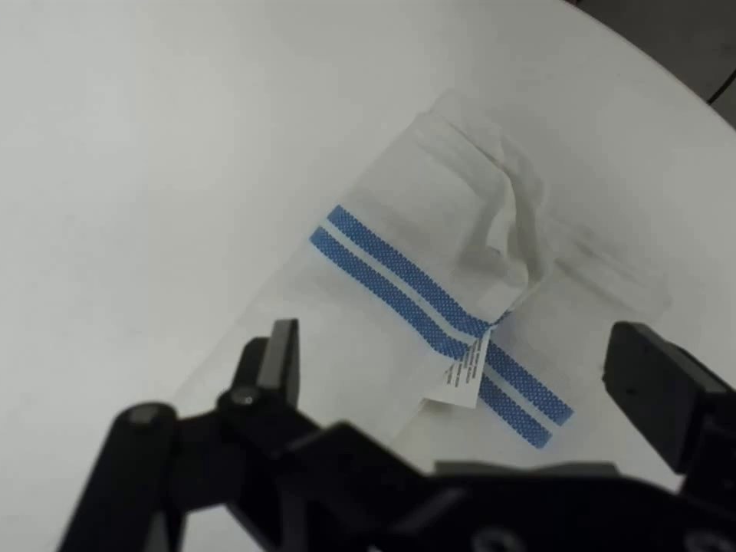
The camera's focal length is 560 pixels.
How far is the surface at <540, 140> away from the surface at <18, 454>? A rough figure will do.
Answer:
Around 35 cm
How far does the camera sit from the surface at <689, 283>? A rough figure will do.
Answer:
Around 28 cm
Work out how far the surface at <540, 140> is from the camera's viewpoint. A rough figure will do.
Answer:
Around 30 cm
